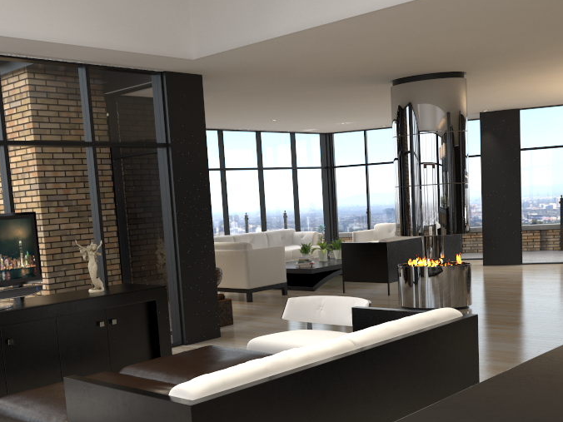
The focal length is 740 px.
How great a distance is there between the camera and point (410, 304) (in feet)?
29.1

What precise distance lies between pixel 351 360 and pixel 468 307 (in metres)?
6.03

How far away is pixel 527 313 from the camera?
26.8 feet

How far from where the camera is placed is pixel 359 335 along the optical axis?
3.30 meters

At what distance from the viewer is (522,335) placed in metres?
6.94

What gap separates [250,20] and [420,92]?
294 cm

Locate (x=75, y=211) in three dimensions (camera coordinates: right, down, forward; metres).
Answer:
(-1.86, 0.01, 6.66)

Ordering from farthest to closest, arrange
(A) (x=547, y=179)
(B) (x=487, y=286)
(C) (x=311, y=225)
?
(C) (x=311, y=225) > (A) (x=547, y=179) > (B) (x=487, y=286)

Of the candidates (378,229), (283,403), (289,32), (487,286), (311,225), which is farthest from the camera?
(311,225)

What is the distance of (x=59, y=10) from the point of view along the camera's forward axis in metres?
5.92

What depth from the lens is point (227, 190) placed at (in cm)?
1356

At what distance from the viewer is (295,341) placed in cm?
504

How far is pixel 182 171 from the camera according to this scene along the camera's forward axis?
749cm

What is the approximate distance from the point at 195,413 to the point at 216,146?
11146 mm

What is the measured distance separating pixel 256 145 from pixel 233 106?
3.73m

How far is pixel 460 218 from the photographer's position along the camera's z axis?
8652 mm

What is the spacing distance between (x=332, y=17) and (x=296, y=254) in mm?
7918

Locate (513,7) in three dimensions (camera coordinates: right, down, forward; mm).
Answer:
(1736, -1506, 5775)

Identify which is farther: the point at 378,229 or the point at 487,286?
the point at 378,229

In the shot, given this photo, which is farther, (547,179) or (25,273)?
(547,179)

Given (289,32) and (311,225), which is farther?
(311,225)

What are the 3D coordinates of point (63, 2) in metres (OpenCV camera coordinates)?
(-1.70, -1.61, 5.95)

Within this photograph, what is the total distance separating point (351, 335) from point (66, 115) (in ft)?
14.0
